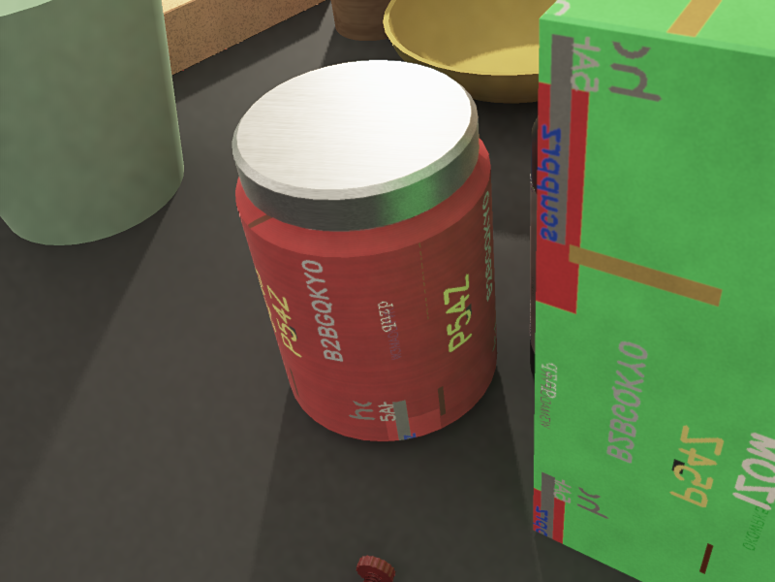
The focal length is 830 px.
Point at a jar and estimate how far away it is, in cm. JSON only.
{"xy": [373, 243], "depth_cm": 23.4}
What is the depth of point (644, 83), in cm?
14.6
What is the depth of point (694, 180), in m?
0.153
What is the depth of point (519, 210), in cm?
38.9
